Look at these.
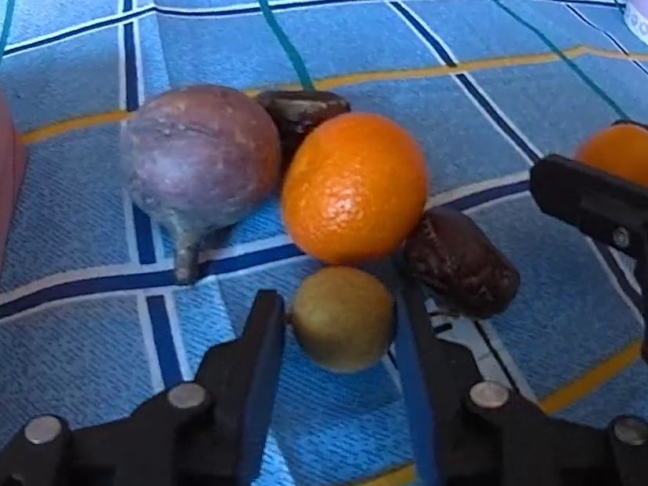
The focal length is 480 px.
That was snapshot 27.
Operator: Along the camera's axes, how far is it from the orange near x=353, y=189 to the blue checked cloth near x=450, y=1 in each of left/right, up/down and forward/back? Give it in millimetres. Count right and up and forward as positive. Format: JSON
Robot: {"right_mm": 67, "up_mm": 116, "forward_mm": 156}
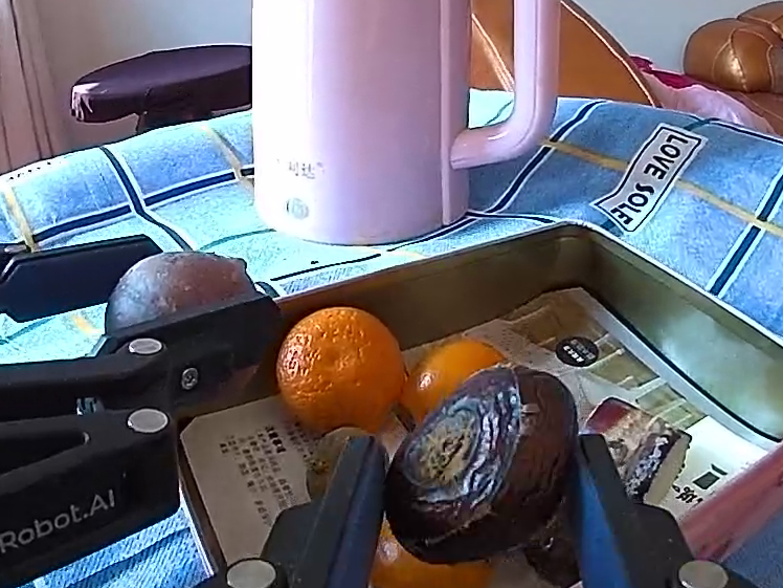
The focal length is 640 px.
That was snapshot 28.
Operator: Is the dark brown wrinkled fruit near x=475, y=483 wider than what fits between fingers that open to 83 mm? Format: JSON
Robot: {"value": false}
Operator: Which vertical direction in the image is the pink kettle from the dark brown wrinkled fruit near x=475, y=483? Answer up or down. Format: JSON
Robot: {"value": "up"}
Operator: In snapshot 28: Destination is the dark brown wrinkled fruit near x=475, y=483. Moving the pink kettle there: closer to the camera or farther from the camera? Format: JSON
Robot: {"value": "closer"}
